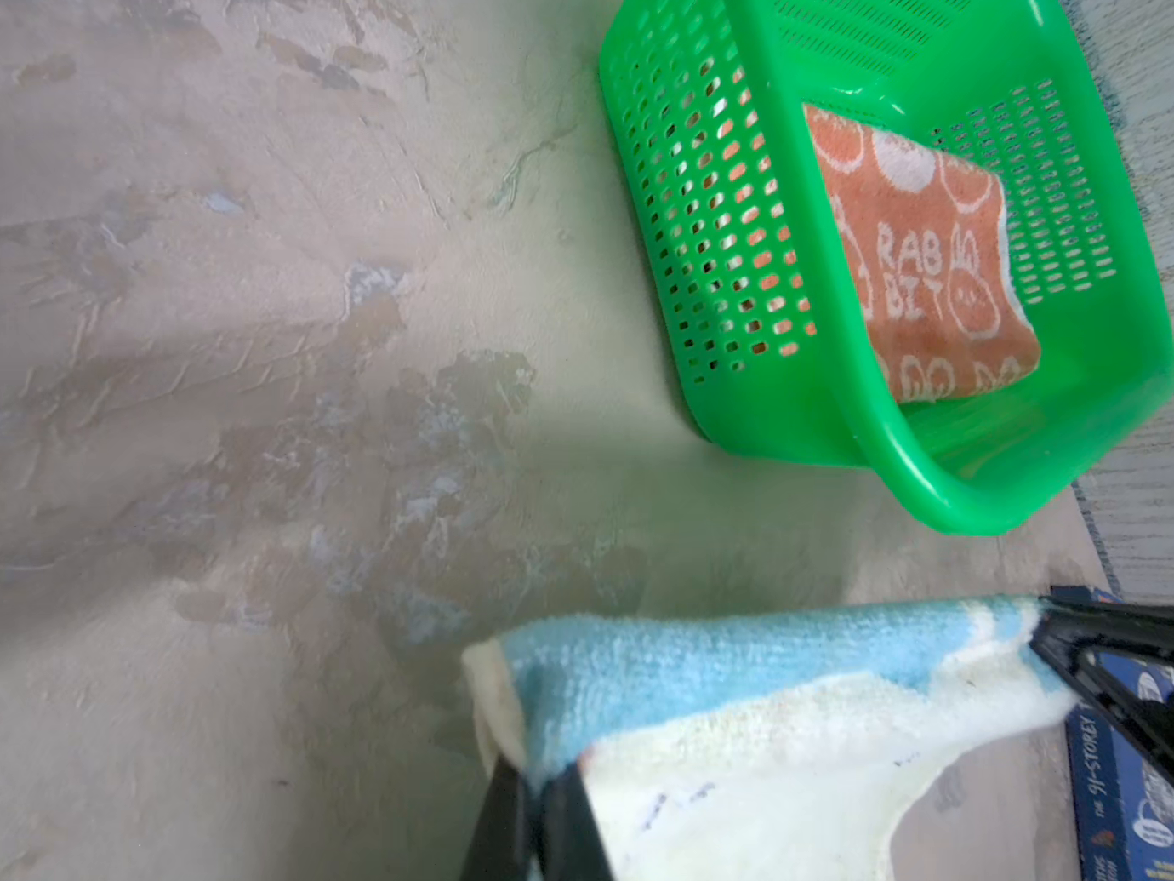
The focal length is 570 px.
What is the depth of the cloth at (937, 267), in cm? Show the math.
Real span ~ 14.0 cm
Edge pixels: (899, 136), (974, 393)
Span in pixels = sqrt((974 - 899)**2 + (393 - 136)**2) = 268 px
Depth = focal length * real span / span in pixels = 570 * 14.0 / 268 = 29.8 cm
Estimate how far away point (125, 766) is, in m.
0.132
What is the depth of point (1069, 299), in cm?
37.8
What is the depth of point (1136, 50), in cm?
41.9
